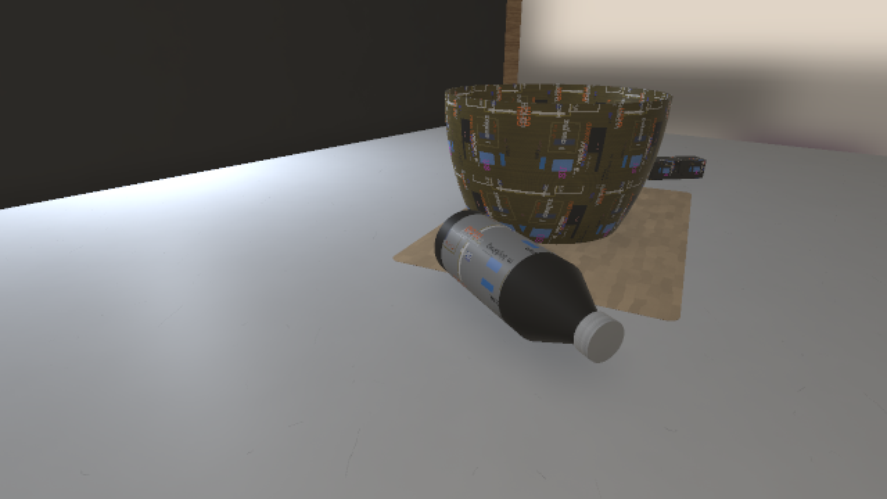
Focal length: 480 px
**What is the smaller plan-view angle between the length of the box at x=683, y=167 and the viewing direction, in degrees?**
82 degrees.

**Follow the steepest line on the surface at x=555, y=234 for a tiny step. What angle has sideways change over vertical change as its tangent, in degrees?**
25 degrees.

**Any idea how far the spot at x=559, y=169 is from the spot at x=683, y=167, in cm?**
43 cm.

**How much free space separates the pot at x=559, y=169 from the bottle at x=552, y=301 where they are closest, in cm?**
6 cm.

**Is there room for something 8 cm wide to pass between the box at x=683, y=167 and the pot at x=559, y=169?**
Yes.

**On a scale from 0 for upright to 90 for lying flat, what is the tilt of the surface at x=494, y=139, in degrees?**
5 degrees.

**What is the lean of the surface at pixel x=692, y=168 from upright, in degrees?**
1 degree.

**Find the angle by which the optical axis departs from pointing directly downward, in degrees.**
67 degrees.

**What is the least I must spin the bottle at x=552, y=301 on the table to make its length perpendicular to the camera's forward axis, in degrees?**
64 degrees.

